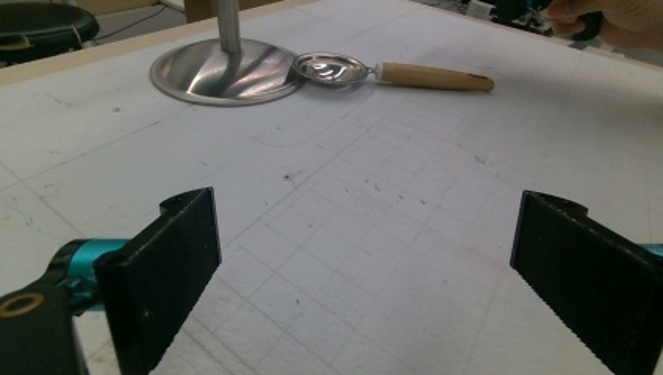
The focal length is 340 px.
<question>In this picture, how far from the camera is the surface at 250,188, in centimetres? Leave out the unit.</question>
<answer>21.0</answer>
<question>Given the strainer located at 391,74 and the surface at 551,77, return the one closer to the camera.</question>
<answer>strainer located at 391,74</answer>
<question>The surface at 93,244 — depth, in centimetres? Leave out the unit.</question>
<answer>7.4</answer>
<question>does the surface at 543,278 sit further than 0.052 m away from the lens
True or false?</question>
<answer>true</answer>
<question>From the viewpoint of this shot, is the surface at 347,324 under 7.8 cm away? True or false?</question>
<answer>false</answer>
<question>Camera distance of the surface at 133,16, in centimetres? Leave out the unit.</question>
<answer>218.5</answer>
